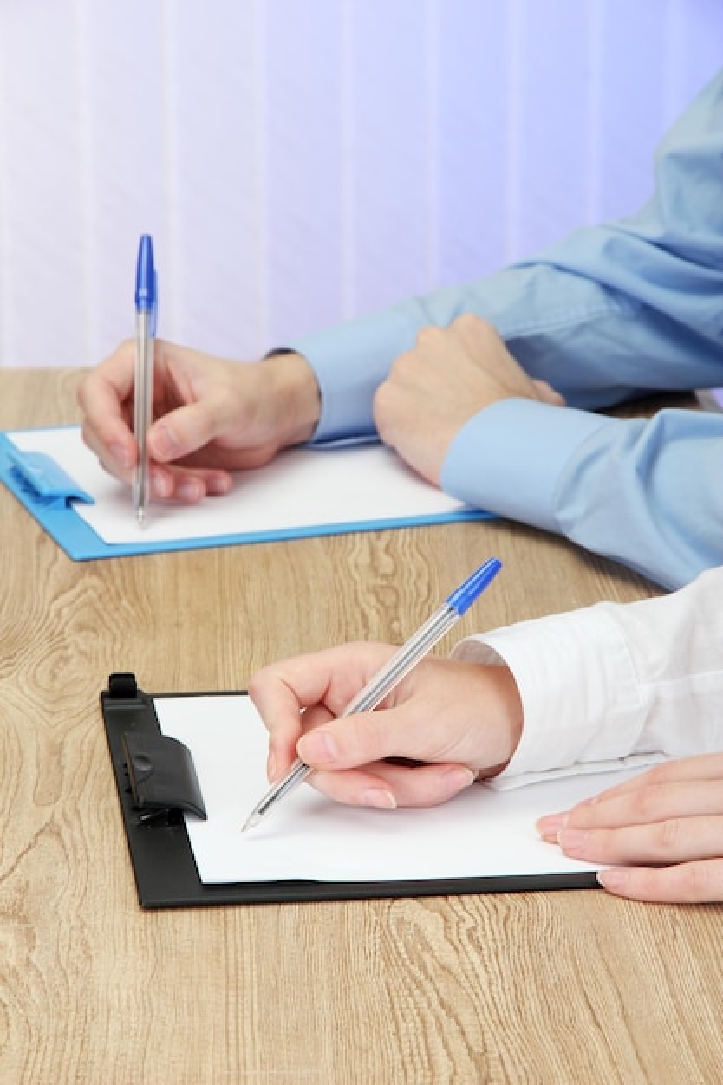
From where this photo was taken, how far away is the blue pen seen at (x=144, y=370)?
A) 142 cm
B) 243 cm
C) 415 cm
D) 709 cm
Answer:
A
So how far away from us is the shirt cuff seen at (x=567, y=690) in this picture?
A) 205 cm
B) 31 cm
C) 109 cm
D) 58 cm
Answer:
C
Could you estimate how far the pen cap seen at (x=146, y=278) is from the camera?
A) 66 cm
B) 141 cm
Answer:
B
